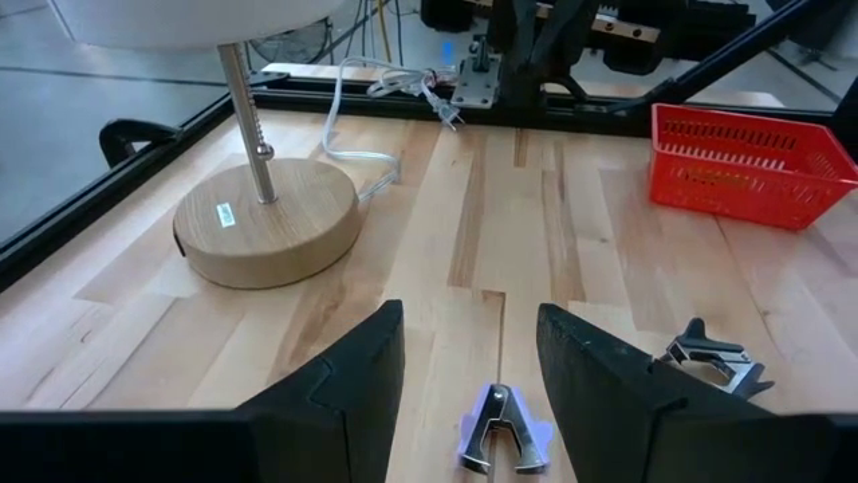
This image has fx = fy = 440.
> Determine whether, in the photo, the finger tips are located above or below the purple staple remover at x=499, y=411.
above
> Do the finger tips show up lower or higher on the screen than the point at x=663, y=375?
higher
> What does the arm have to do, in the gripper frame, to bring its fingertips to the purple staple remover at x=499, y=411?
1.0 inches to the right, 4.2 inches down and 3.6 inches forward
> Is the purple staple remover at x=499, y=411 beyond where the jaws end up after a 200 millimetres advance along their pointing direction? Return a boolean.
false
